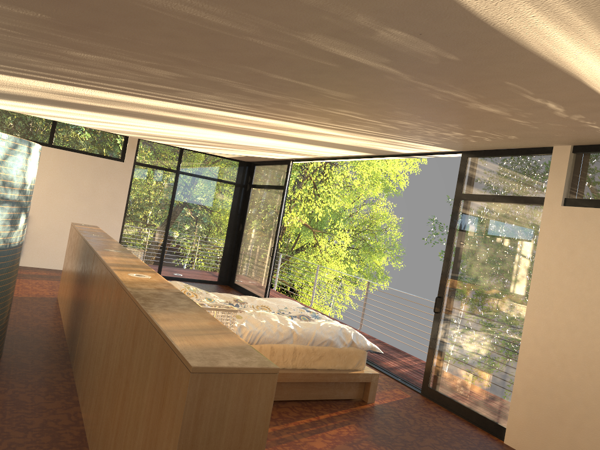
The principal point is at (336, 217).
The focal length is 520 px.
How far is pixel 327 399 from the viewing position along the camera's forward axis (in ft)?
14.8

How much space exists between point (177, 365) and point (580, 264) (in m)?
3.21

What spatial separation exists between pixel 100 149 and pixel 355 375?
21.7 ft

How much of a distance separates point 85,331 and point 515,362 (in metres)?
3.40

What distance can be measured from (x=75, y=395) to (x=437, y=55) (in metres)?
3.47

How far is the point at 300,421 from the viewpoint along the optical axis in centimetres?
392

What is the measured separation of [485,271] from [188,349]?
11.4 ft

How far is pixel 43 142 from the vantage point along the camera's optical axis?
848cm

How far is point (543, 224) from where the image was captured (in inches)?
167

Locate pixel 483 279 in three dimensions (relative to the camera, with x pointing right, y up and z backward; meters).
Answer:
(1.34, -0.57, -4.74)

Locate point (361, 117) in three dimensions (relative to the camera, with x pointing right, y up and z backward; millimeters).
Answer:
(147, 583, -3025)

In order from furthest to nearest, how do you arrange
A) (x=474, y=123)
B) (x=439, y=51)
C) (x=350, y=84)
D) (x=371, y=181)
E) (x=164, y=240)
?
(x=371, y=181) > (x=164, y=240) > (x=474, y=123) > (x=350, y=84) > (x=439, y=51)

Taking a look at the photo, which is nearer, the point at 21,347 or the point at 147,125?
the point at 147,125

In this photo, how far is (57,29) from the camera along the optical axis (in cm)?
145

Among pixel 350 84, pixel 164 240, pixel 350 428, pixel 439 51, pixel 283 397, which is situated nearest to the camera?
pixel 439 51

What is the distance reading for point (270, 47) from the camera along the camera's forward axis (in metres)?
1.55

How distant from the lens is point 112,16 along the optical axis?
1313 mm

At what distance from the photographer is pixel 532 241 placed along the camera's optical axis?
435 cm

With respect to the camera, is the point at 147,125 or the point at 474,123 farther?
the point at 147,125

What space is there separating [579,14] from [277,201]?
791cm

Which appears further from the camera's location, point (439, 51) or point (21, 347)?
point (21, 347)

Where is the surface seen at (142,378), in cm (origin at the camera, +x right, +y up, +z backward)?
(-81, -67, -216)

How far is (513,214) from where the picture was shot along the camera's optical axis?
4.57 metres
